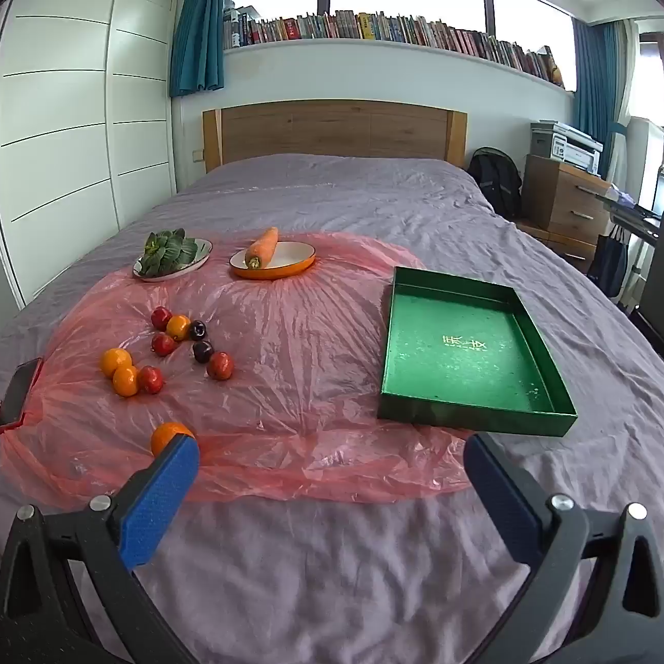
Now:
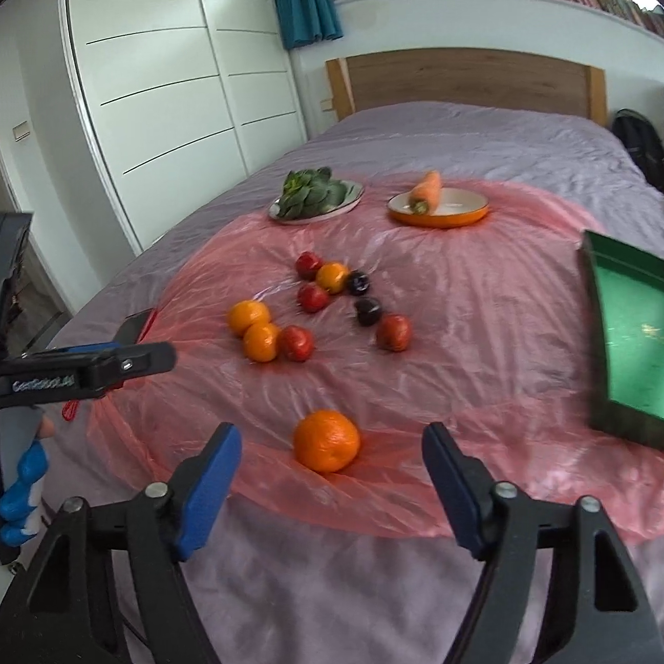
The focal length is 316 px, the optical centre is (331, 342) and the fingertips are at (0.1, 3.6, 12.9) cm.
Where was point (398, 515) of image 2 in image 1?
[223, 484]
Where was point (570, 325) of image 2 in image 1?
[365, 346]
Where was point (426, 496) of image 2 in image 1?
[243, 473]
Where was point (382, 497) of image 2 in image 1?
[211, 475]
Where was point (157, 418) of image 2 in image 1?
[55, 444]
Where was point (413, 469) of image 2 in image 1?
[233, 456]
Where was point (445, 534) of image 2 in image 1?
[258, 494]
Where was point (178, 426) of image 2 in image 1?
[74, 447]
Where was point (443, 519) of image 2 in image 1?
[256, 486]
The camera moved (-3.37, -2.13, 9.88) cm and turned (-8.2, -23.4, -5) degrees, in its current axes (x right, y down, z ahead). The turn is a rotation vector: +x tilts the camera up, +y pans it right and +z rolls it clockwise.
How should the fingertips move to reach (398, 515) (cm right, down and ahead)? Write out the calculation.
Same point in image 1: (223, 484)
Lens distortion: large, but it mostly cancels out here
Corrected for the turn = (223, 484) rotated by (8.2, 23.4, 5) degrees = (349, 423)
Disparity in y = 423 - 515 = -92 px
Pixels from centre = 423 - 342 = 81 px
Depth = (focal length × move down - pixels from centre × move ahead) / disparity = (316 × (-2.13) - 81 × 9.88) / (-92) = (-673.08 - 800.28) / (-92) = -1473.36 / (-92) = 16.0 cm
Right of the camera ≈ 3.9 cm
Down from the camera ≈ 10.0 cm
From the fingertips = (right, down, depth) - fingertips = (3.9, 10.0, 16.0) - (0.1, 3.6, 12.9) = (3.8, 6.4, 3.1) cm
Is that point where the fingertips would close? no
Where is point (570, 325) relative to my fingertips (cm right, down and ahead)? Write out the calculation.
Same point in image 1: (365, 346)
Lens distortion: too large to triangulate
Estimated depth ≈ 23.6 cm
Right of the camera ≈ 22.7 cm
Down from the camera ≈ -1.7 cm
From the fingertips = (right, down, depth) - fingertips = (22.7, -1.7, 23.6) - (0.1, 3.6, 12.9) = (22.6, -5.3, 10.7) cm
Is that point where the fingertips would close? no
